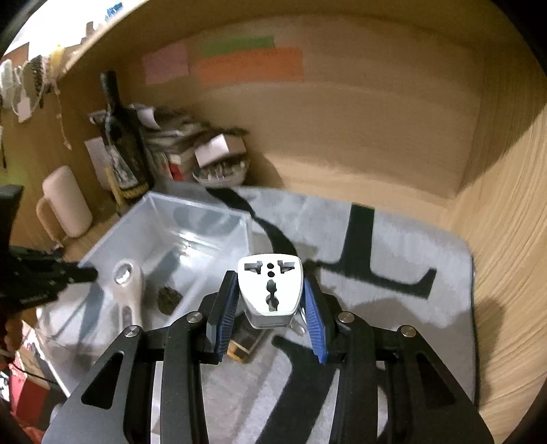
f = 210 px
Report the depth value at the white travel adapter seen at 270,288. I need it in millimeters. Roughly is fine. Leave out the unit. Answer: 113
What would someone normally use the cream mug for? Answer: Drinking hot drinks
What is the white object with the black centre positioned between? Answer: The two blue gripper fingers
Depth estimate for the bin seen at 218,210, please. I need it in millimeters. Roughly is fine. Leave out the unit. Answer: 231
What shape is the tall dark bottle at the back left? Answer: It has a rounded, cylindrical body that narrows to a slim neck.
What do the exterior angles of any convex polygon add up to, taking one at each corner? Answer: They always add up to 360 degrees.
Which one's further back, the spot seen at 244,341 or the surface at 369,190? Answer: surface at 369,190
